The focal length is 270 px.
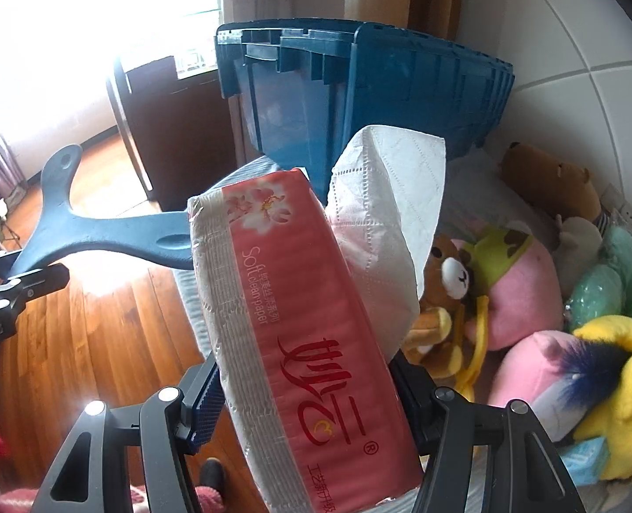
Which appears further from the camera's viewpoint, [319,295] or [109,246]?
[109,246]

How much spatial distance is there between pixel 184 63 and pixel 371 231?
1.757 m

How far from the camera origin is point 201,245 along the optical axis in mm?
78

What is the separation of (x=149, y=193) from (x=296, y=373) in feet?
6.640

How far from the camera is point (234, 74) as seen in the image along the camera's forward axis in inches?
18.16

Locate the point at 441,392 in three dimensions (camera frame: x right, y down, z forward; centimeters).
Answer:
(4.0, 4.2, 7.0)

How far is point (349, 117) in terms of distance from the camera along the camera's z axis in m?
0.267

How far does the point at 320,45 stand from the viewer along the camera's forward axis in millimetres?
230

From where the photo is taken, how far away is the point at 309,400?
0.204 ft

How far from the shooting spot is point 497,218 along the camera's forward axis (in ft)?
1.564

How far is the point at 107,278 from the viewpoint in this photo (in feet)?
4.098

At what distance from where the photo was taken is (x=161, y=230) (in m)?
0.148

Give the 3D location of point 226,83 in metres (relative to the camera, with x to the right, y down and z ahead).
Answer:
(-0.192, -0.384, 0.486)

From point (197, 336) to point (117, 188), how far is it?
2.221m

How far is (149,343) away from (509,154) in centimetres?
151.6

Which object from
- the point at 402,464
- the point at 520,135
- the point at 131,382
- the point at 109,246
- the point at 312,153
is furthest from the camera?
the point at 131,382

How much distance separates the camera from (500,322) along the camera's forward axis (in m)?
0.250

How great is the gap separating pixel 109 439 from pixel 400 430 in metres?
0.082

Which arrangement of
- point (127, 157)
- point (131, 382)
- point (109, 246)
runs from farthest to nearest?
1. point (127, 157)
2. point (131, 382)
3. point (109, 246)

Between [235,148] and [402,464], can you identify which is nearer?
[402,464]

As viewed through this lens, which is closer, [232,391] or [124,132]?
[232,391]

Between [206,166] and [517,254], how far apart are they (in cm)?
171.4

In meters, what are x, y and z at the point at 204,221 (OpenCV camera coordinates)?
(-0.036, -0.012, 0.082)
